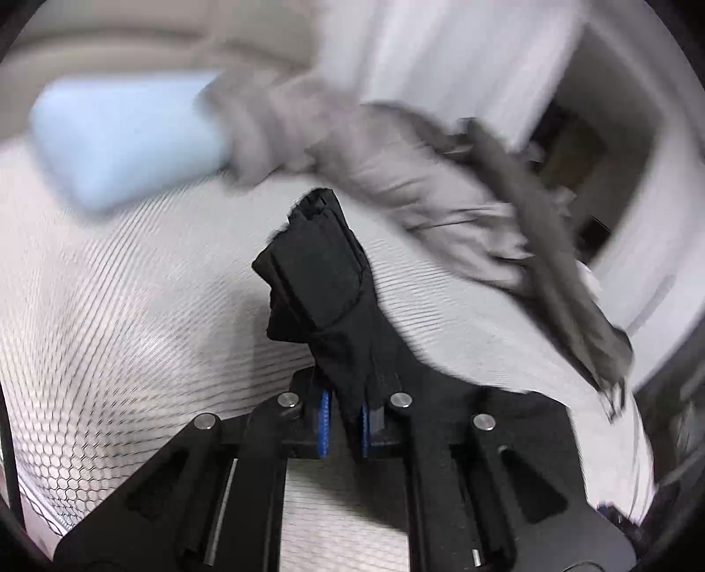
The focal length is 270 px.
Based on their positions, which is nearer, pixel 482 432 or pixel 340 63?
pixel 482 432

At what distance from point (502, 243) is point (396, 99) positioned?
1.251 m

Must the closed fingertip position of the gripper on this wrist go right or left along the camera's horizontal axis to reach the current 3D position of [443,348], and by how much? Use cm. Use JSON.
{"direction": "right", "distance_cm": 15.2}

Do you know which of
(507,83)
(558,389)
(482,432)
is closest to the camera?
(482,432)

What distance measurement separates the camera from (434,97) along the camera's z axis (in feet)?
4.297

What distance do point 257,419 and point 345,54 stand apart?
1.897 m

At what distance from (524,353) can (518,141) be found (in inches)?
57.92

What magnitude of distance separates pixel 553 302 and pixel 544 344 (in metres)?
0.152

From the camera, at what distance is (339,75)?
1.345 metres

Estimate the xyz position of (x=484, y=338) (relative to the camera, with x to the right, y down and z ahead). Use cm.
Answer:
(27.2, 11.0, 47.7)

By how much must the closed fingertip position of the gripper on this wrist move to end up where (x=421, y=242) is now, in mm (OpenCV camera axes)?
(190, -137, 540)

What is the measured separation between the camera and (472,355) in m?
0.423

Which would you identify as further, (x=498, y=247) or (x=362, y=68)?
(x=362, y=68)

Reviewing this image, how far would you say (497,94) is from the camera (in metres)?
1.181

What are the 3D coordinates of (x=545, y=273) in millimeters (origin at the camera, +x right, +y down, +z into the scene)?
(591, -27, 651)

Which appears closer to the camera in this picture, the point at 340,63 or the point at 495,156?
the point at 495,156

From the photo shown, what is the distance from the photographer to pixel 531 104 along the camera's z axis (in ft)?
3.689

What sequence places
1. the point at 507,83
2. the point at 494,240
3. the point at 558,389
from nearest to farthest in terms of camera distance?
1. the point at 558,389
2. the point at 494,240
3. the point at 507,83

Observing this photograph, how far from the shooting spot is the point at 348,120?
0.592 meters

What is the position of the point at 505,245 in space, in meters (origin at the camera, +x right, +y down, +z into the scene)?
(0.424, -0.098, 0.632)

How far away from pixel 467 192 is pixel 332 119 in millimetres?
410

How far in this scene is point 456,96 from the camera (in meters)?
1.271

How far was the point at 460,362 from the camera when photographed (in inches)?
15.51

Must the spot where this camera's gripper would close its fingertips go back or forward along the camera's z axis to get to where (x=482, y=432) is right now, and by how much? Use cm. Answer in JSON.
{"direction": "back", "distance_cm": 6.8}

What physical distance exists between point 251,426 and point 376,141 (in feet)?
2.190

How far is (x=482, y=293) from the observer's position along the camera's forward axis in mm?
625

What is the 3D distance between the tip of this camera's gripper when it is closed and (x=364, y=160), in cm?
58.2
